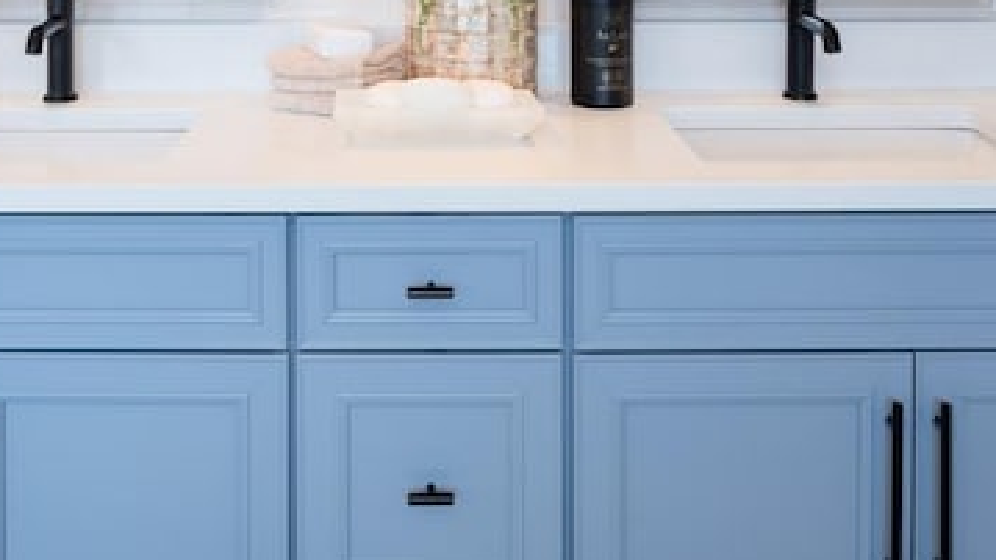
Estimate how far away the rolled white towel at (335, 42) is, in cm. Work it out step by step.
Endpoints: (305, 40), (375, 44)
Actual size ~ 10.0 cm
Size in pixels = sqrt((375 - 305)**2 + (44 - 40)**2) = 70 px
Focal length ~ 2020 px
Depth = focal length * actual size / size in pixels = 2020 * 10.0 / 70 = 288.6 cm
